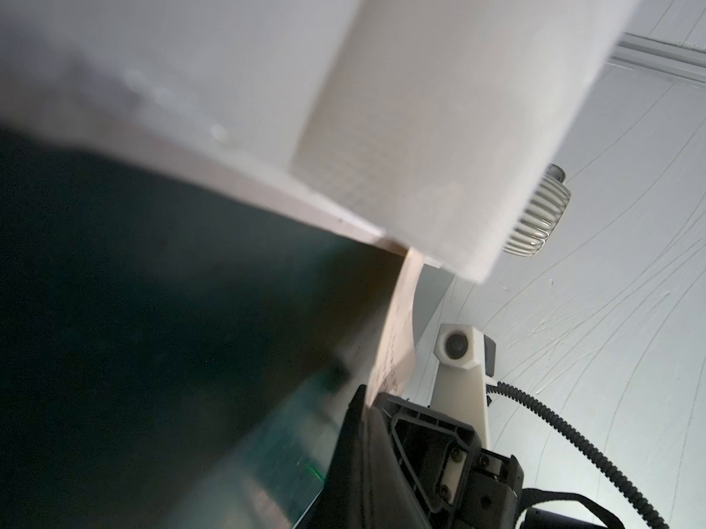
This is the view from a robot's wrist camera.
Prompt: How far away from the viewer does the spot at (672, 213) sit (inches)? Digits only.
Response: 19.0

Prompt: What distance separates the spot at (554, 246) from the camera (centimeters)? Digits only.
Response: 53.8

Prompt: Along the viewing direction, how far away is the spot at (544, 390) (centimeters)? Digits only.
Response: 53.7

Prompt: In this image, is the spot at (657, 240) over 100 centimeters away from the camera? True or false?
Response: False

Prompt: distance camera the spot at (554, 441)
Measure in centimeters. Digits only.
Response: 51.9

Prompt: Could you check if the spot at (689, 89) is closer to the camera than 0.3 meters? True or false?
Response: False

